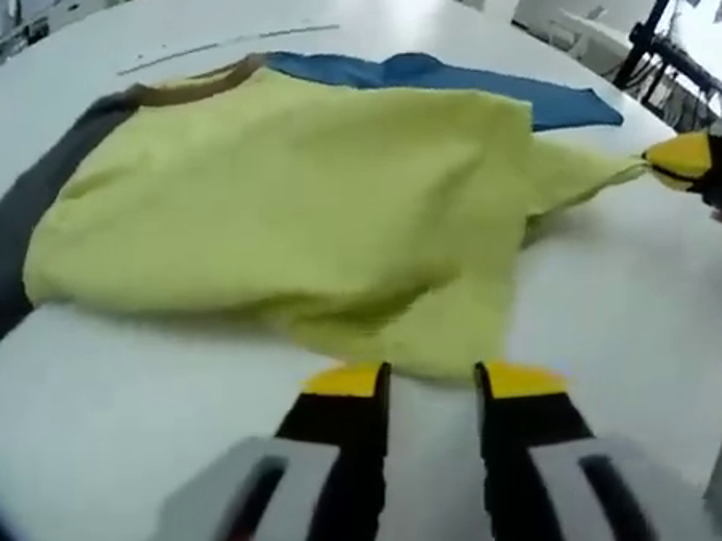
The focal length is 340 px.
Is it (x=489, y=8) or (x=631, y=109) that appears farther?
(x=489, y=8)

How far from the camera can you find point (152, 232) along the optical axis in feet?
0.465

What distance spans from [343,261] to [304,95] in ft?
0.551

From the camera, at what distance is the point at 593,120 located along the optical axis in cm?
28.9

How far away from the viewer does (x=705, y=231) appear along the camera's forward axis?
20.6cm

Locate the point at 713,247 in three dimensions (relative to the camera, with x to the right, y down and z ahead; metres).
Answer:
(0.338, -0.006, 0.193)

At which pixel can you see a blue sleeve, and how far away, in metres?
[501, 85], 0.302 metres

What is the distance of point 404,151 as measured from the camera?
0.491 ft

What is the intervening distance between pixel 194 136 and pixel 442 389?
21.1 centimetres

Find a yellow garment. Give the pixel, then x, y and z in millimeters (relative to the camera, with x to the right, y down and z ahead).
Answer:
(290, 207), at (-33, -28, 150)

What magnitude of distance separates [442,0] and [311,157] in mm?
724

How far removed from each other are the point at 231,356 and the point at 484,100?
16.4cm

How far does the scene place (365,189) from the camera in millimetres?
149

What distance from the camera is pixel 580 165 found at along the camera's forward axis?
16.2 cm

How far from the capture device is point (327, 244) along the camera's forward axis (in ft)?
0.471

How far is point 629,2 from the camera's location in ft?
6.847

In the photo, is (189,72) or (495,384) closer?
(495,384)

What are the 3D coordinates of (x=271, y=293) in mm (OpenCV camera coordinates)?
(-36, 10, 133)

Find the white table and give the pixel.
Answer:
(114, 407)

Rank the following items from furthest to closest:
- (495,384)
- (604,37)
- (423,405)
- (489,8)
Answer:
(489,8) > (604,37) > (423,405) > (495,384)
